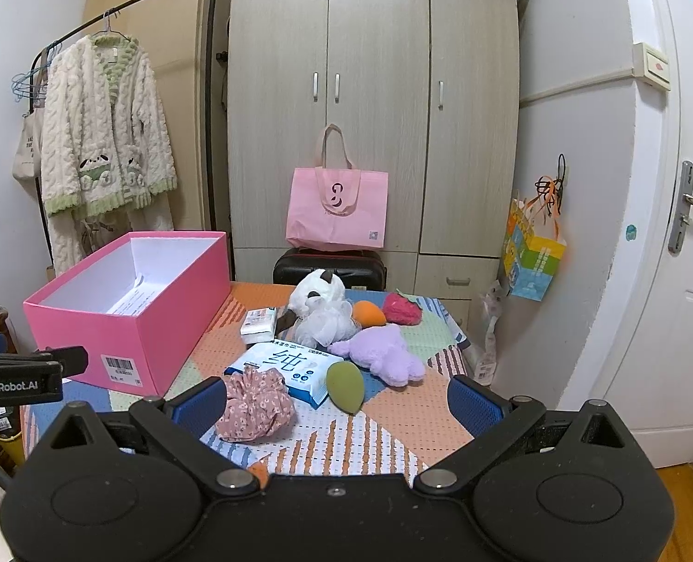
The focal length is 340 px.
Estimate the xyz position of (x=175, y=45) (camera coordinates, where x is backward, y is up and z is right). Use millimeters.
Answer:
(-1014, 959, -666)

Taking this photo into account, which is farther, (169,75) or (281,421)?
(169,75)

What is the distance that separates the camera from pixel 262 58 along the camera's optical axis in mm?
979

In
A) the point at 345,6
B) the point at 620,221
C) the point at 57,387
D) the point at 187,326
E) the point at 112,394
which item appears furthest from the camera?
the point at 345,6

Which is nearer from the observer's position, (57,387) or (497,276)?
(57,387)

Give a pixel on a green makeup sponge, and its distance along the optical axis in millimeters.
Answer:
(344, 387), 339 millimeters

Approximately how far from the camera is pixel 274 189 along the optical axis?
3.822 feet

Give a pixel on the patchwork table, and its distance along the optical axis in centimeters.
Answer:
[410, 415], 33.9 centimeters

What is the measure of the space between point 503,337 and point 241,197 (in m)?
1.109

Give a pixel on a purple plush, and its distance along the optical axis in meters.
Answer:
[381, 352], 0.390 meters

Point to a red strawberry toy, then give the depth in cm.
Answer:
(401,308), 49.6 cm

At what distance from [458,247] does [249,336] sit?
40.04 inches

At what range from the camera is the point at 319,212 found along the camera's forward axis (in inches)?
42.52

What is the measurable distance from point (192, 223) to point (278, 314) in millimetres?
1017

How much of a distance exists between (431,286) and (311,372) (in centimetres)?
102.5

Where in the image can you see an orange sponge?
(369, 314)

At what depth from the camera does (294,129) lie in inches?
42.66

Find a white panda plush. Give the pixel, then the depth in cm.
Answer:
(313,290), 47.8 cm

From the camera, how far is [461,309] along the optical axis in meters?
1.365

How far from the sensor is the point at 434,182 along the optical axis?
3.790 feet

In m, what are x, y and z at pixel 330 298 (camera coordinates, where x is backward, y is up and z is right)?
(-0.479, -0.025, -0.023)

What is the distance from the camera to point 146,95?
962 millimetres

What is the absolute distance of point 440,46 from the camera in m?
0.955
